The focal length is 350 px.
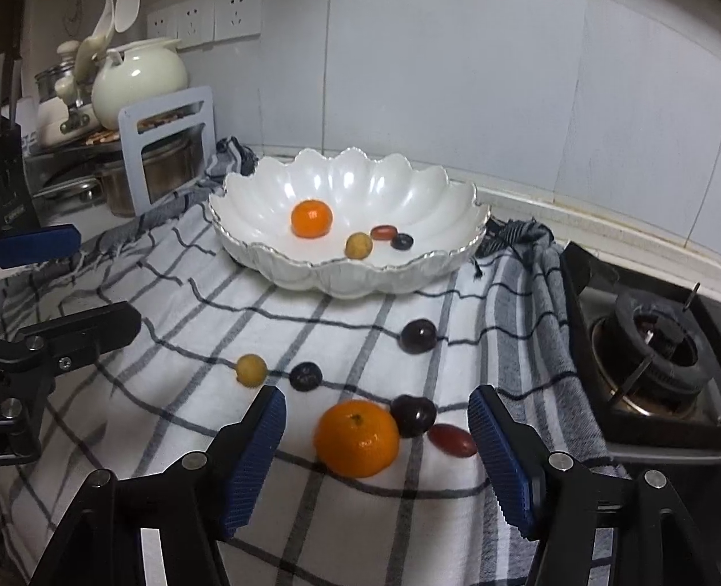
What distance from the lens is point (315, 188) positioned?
1.434 ft

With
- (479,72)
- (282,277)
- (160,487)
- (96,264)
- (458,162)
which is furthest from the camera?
(458,162)

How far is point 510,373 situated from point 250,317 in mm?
210

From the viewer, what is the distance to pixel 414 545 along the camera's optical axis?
15.1 centimetres

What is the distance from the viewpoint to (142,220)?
0.377 meters

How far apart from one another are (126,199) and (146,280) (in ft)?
0.653

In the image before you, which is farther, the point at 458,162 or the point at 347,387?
the point at 458,162

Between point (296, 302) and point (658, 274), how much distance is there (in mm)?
509

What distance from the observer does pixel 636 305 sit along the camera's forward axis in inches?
9.66

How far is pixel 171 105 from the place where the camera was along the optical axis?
38.0cm

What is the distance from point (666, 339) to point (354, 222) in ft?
1.162

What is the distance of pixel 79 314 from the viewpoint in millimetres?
95

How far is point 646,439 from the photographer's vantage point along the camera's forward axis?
15.7cm

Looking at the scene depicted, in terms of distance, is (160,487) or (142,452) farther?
(142,452)

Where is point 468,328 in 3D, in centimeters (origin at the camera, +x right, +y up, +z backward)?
(9.1, -3.0, -28.8)

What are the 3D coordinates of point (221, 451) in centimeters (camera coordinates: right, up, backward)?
(-3.6, -4.1, -8.0)

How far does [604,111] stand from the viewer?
328 mm

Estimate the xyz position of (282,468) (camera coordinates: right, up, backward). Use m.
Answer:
(-0.047, -0.103, -0.186)

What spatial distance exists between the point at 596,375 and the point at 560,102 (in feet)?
1.158

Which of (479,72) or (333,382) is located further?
(479,72)

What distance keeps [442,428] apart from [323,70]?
459mm

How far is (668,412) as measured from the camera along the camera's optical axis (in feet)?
0.616

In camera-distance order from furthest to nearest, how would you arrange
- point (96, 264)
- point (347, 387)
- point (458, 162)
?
point (458, 162)
point (96, 264)
point (347, 387)
